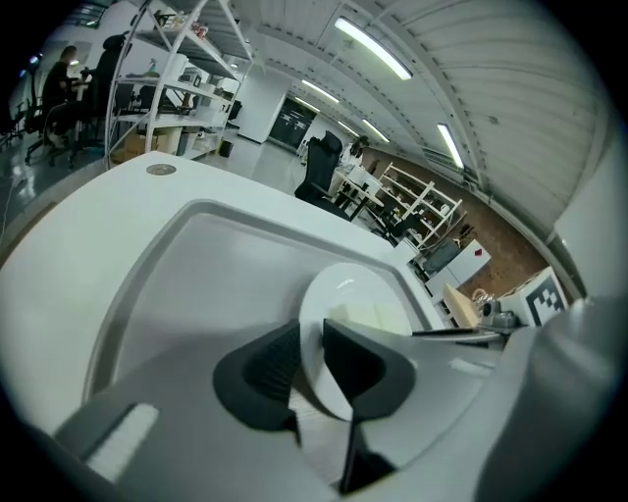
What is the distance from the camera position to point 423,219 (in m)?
2.79

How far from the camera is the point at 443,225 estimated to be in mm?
2568

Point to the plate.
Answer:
[342,288]

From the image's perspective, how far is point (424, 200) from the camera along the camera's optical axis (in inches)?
113.92

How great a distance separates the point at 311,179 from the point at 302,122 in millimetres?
5063

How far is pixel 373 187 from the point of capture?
5.814ft

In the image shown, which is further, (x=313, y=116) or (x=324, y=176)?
(x=313, y=116)

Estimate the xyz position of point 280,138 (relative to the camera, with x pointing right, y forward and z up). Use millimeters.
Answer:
(-1189, 4638, 4068)

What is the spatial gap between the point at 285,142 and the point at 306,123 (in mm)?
1062

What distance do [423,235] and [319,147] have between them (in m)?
3.03

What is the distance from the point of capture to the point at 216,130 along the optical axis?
62.83 inches

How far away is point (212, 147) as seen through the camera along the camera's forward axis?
1.68 meters

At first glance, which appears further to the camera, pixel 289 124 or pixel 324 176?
pixel 289 124

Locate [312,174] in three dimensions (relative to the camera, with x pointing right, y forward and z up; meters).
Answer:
(0.000, 1.183, 0.643)

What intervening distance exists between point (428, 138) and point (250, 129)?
5.03m

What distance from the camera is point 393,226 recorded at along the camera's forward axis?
2.81 m

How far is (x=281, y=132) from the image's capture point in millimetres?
4535
